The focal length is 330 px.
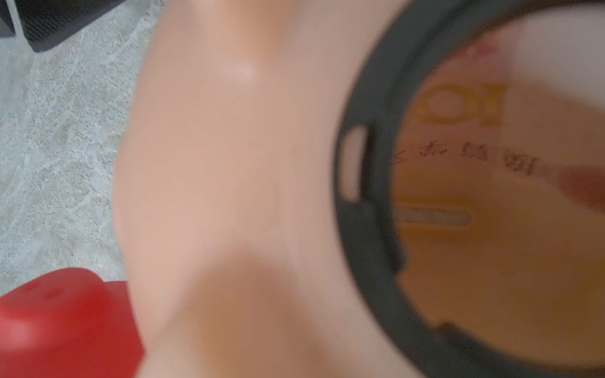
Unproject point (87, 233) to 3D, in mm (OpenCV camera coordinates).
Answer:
(-140, 27, 194)

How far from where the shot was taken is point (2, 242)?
0.231 meters

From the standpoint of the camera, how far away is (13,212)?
0.227 m

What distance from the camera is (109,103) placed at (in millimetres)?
192

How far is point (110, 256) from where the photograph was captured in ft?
0.607

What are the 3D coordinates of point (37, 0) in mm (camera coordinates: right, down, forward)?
(-83, -55, 96)

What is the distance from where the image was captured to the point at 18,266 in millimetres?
221

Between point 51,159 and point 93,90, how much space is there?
0.199ft

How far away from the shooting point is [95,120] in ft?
0.643

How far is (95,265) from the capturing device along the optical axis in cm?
19.0

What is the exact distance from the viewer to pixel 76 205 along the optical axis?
19.9 centimetres

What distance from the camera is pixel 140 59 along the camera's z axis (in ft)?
0.602

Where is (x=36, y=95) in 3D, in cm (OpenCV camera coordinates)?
(-19.5, -6.5, 22.0)
